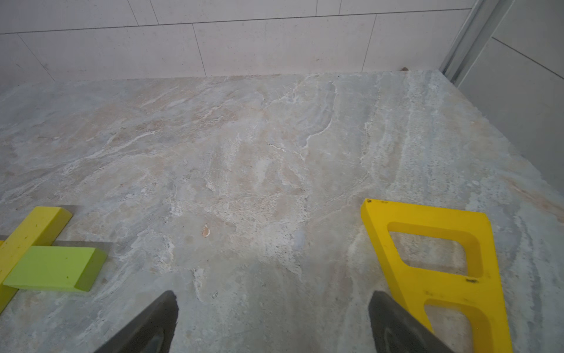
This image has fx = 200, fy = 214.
For alignment with the yellow block at pixel <473, 293>, what lateral step should the arm take? Answer in a sentence. I'd say 14.0cm to the right.
After going 6.8cm forward, am I still short of the yellow block at pixel <473, 293>? Yes or no? No.
How far is the green block at pixel <63, 269> from my fingertips? Answer in a sentence. It's 18.6cm.
